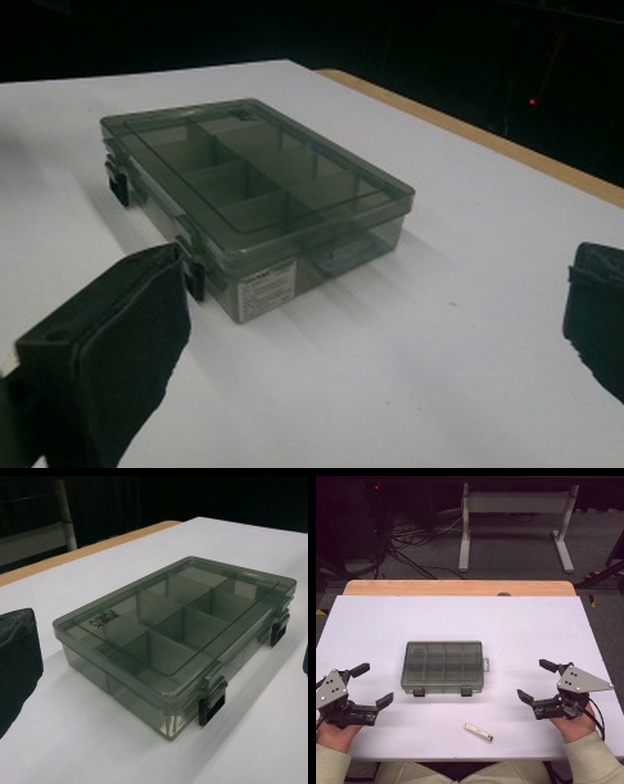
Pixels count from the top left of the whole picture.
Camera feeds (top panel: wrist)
Checking: how far is the point at 72,201 from the point at 112,185 in cm? -> 2.9 cm
From where the camera stands, is the point at 613,443 or the point at 72,201 closer? -> The point at 613,443
What depth would a depth sensor at the camera report for the point at 332,178 in cm? -> 28.5 cm
closer one? the point at 43,305 / the point at 168,438 -> The point at 168,438
Using depth, how far is the point at 332,178 from the point at 168,438 in cm? -> 17.9 cm
